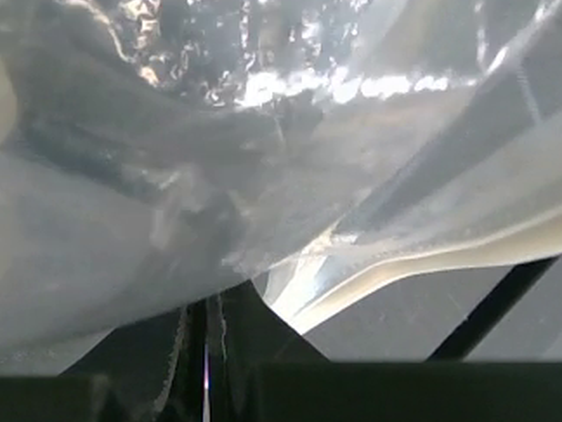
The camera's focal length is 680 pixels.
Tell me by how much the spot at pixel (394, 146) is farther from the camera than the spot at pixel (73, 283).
My estimate is 31mm.
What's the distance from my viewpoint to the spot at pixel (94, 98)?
That's 151mm.
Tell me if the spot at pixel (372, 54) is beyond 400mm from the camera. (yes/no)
No
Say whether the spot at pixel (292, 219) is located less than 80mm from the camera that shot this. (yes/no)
No
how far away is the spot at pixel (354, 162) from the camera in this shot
Around 189mm.
